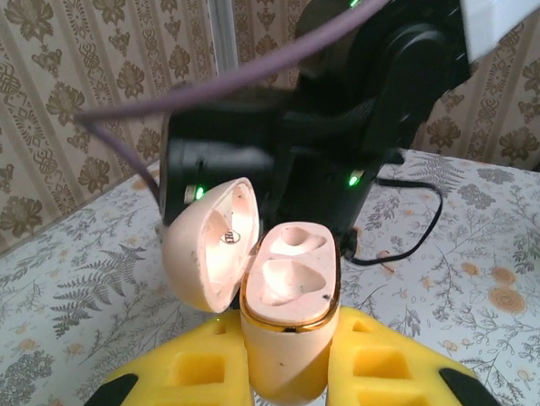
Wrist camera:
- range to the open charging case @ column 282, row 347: 7.0 cm
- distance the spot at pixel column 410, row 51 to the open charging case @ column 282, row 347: 13.2 cm
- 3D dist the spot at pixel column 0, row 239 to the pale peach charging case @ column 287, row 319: 65.3 cm
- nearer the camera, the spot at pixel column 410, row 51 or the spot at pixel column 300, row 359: the spot at pixel column 300, row 359
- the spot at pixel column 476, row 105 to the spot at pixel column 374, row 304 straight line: 49.2 cm
